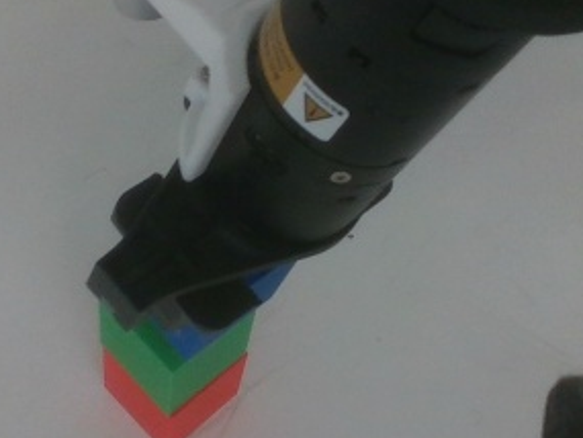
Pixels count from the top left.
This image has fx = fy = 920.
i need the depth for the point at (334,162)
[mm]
259 mm
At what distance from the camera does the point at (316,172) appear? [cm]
26.4 cm
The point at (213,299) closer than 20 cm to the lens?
no
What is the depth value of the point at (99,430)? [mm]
472 mm
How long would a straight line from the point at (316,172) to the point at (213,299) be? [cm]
8.2 cm
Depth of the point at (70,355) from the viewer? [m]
0.496 m
